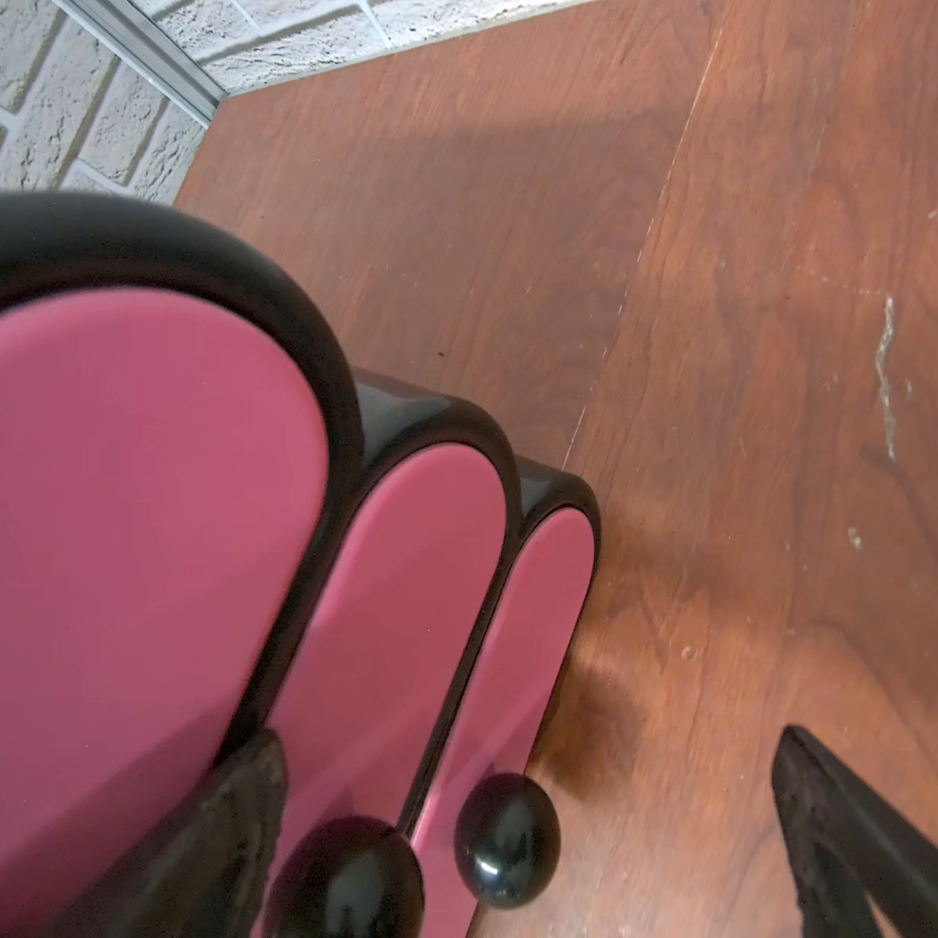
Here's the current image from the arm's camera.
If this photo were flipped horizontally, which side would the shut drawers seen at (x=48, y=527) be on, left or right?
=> right
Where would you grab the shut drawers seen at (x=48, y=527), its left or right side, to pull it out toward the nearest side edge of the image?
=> left
